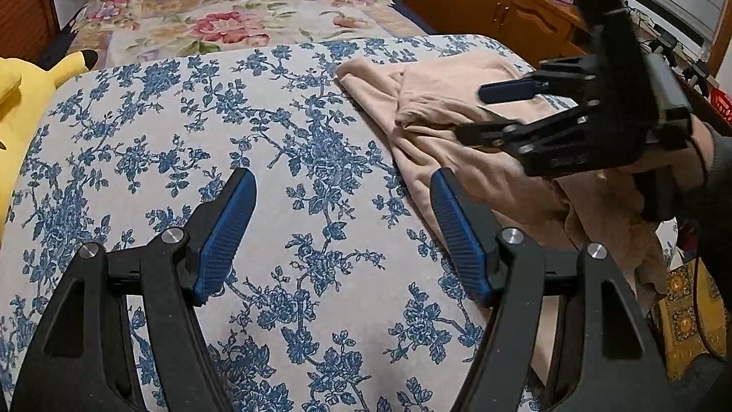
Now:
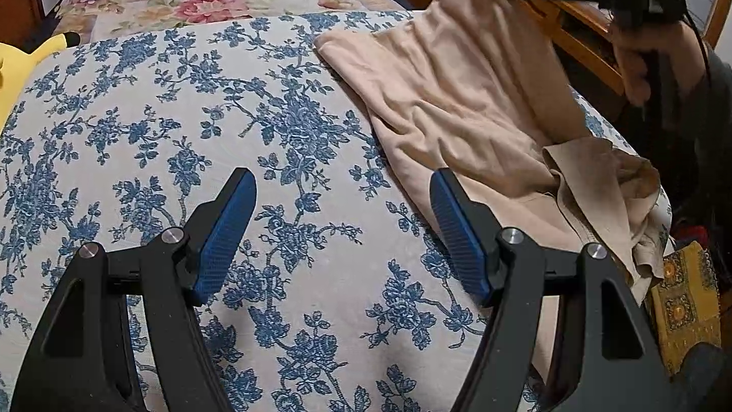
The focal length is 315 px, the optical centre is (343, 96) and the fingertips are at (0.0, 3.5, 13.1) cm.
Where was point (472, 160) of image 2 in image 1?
[485, 188]
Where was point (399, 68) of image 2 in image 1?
[418, 100]
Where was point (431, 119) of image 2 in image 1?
[448, 151]
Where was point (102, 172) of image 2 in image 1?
[133, 200]
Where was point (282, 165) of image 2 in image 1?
[310, 195]
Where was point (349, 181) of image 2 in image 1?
[373, 210]
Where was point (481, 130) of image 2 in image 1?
[495, 161]
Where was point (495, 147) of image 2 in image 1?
[508, 176]
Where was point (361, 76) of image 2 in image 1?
[381, 107]
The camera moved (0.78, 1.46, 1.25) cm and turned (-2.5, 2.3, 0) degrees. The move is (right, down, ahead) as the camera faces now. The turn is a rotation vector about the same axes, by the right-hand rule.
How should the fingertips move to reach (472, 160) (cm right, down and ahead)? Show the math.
Match in image 1: (485, 188)
Lens distortion: too large to triangulate
Estimated depth ≈ 21.2 cm
Right of the camera ≈ 9.4 cm
Down from the camera ≈ 4.6 cm
From the fingertips = (right, down, depth) - fingertips = (9.4, 4.6, 21.2) - (0.0, 3.5, 13.1) = (9.4, 1.1, 8.1) cm
If I closed now, would that point be between the fingertips? no
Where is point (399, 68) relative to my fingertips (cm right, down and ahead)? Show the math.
Match in image 1: (418, 100)
Lens distortion: too large to triangulate
Estimated depth ≈ 29.1 cm
Right of the camera = (x - centre x) * depth / focal length = (399 - 343) * 29.1 / 315 = 5.2 cm
Down from the camera = (y - centre y) * depth / focal length = (68 - 96) * 29.1 / 315 = -2.6 cm
From the fingertips = (right, down, depth) - fingertips = (5.2, -2.6, 29.1) - (0.0, 3.5, 13.1) = (5.2, -6.1, 16.0) cm
If I closed now, would that point be between the fingertips? no
